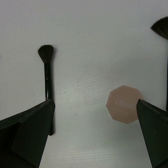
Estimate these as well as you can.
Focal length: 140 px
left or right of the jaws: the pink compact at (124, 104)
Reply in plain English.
Right!
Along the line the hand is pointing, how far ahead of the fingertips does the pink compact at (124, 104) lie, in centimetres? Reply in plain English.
4.8 centimetres in the pointing direction.
